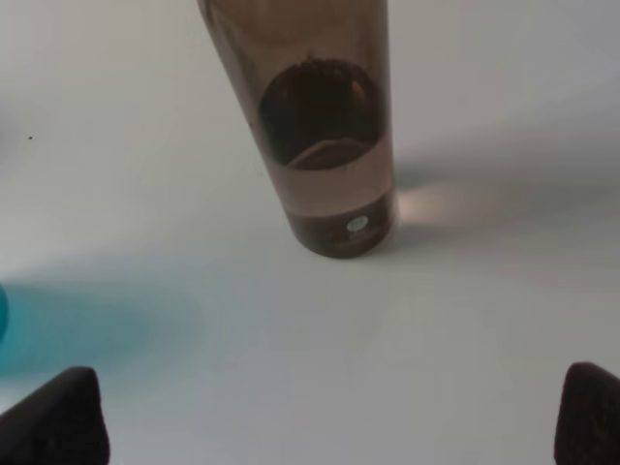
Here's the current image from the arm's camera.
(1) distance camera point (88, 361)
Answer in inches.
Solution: 12.8 inches
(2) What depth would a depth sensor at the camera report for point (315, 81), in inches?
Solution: 8.4 inches
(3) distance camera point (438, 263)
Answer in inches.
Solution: 12.8 inches
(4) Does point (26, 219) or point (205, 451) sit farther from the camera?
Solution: Point (26, 219)
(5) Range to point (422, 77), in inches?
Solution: 15.1 inches
